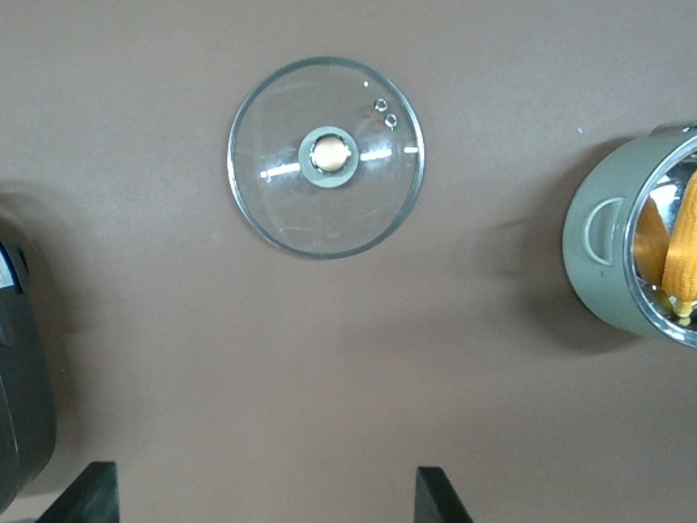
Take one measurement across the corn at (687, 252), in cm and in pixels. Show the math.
Actual size ≈ 14.2 cm
Opposite edges: (687, 185), (687, 318)
Apparent size = 318 - 185 = 133 px
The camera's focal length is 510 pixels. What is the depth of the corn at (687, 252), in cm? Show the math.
Distance = focal length * actual size / apparent size = 510 * 14.2 / 133 = 54.5 cm
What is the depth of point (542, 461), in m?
0.70
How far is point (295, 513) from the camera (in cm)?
69.9
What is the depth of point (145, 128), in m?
0.61
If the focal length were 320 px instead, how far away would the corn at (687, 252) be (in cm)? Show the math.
Distance = focal length * actual size / apparent size = 320 * 14.2 / 133 = 34.2 cm
